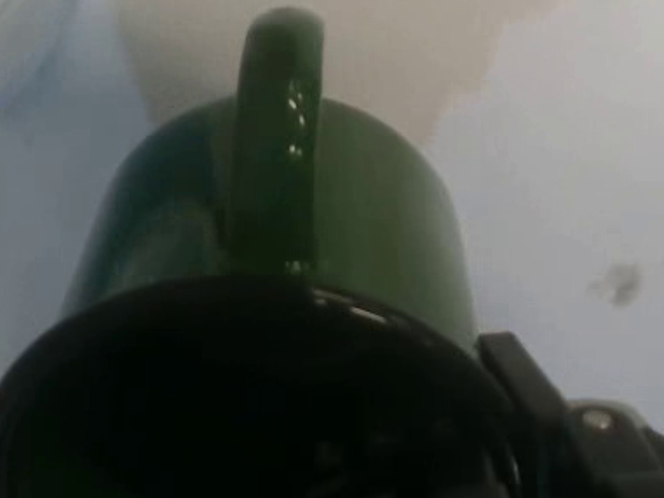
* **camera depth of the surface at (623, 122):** 27.4cm.
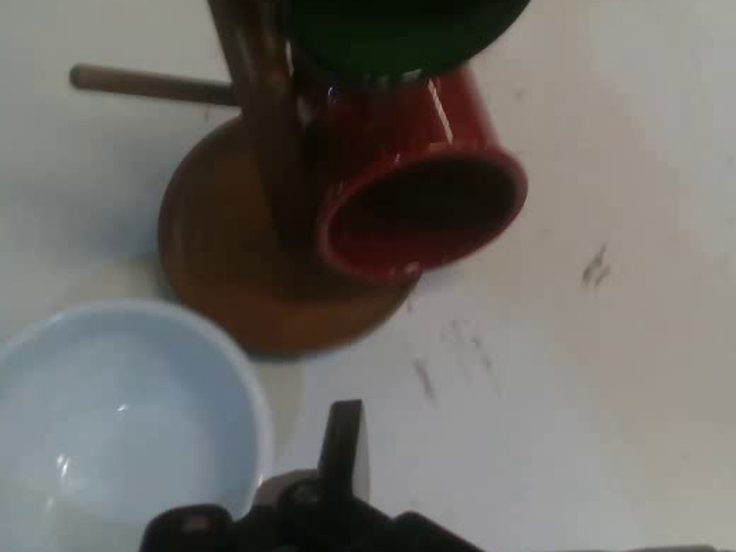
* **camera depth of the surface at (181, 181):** 47.6cm.
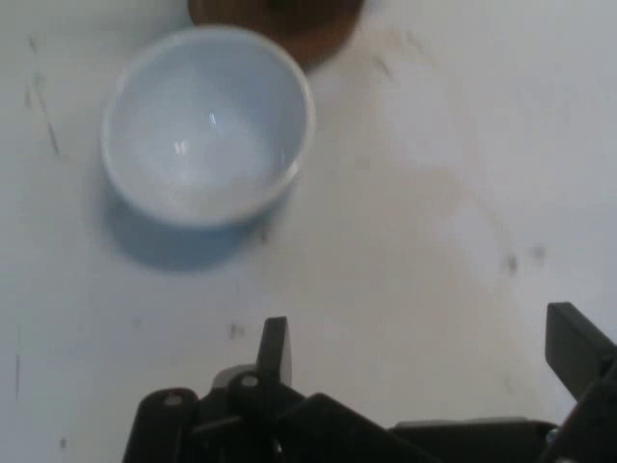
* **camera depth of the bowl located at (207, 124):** 45.4cm.
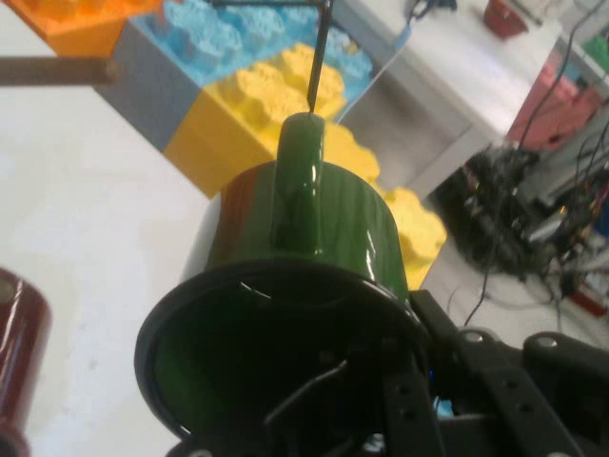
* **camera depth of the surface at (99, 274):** 48.2cm.
